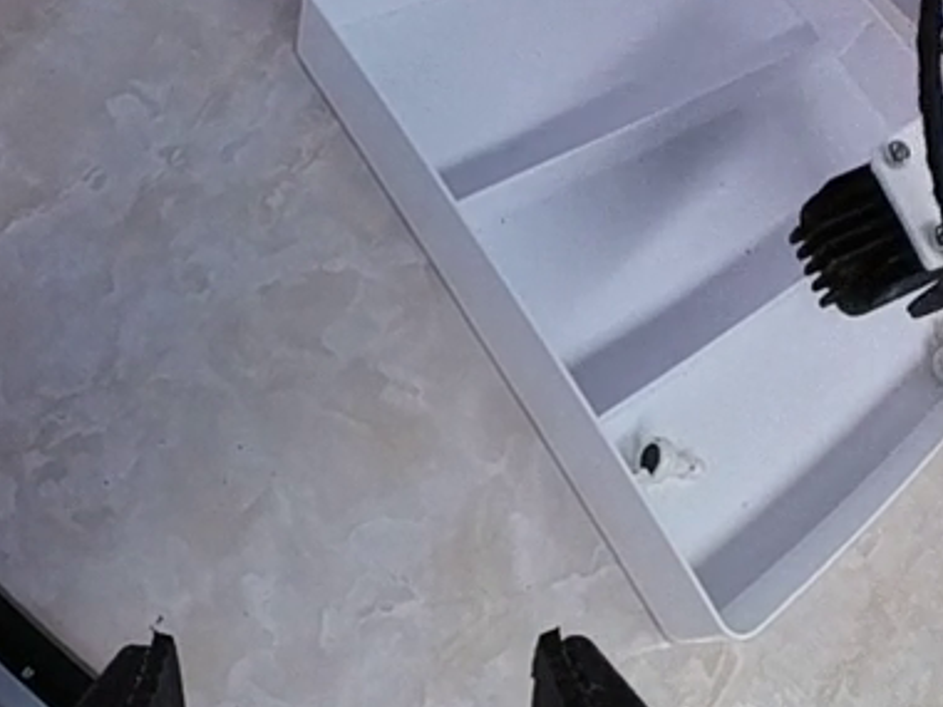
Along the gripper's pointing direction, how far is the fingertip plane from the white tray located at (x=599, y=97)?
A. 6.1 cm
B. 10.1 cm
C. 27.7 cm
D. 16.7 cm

C

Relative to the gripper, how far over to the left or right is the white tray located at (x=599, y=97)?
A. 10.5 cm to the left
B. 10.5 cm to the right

B

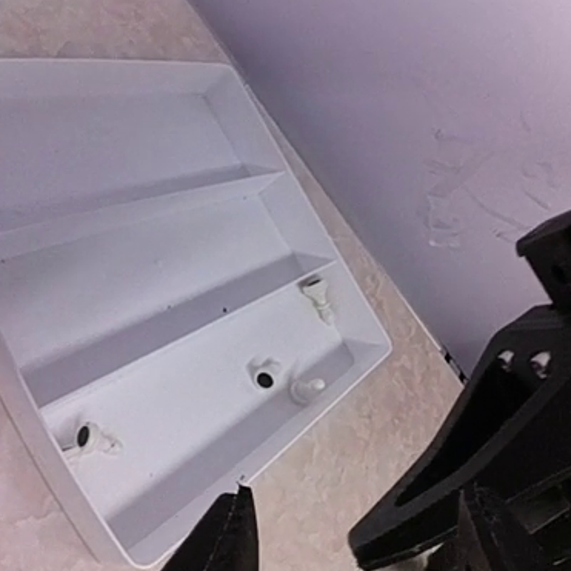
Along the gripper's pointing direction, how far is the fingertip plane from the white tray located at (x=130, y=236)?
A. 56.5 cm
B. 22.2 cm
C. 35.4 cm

B

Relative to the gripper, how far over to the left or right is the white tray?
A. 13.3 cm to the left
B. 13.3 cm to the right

A

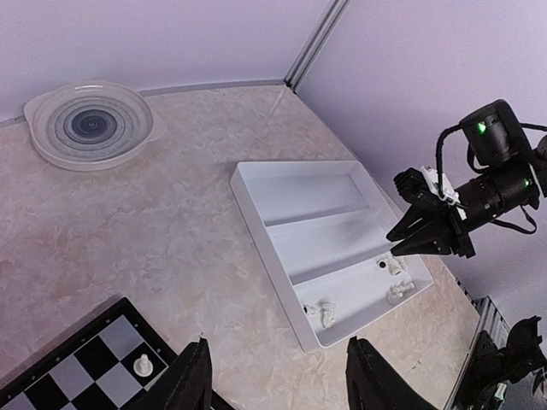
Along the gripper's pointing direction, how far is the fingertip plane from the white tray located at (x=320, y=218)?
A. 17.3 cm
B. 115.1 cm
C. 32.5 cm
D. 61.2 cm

C

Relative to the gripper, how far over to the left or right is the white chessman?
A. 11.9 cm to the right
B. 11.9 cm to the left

B

